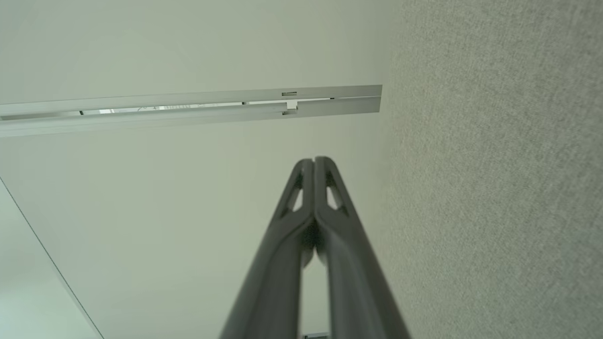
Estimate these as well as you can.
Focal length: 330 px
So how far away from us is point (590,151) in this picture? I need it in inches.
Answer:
5.4 inches
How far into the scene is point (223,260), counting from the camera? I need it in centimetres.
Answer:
110.1 centimetres
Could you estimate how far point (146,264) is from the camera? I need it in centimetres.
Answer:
108.5 centimetres
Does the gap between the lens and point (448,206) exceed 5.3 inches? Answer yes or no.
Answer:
yes
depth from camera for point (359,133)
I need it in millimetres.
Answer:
856 millimetres
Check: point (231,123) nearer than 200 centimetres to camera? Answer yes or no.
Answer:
yes
